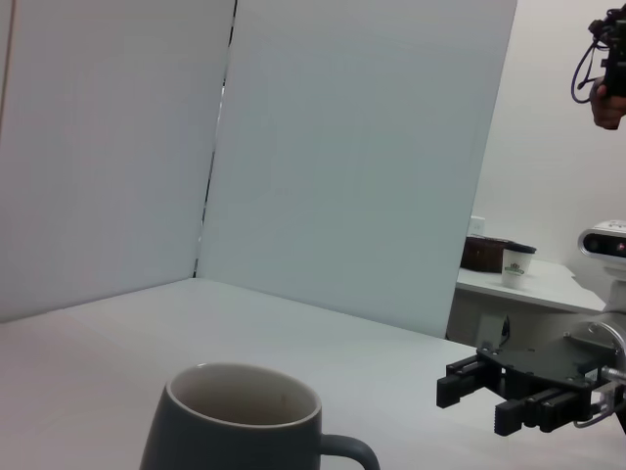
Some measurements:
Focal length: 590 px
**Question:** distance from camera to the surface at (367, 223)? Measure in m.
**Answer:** 0.907

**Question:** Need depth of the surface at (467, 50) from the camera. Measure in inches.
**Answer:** 33.0

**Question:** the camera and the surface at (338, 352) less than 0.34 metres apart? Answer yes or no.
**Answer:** no

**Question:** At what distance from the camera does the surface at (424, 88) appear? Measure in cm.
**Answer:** 86.0

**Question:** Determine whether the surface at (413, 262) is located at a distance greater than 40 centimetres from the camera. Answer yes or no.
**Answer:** yes

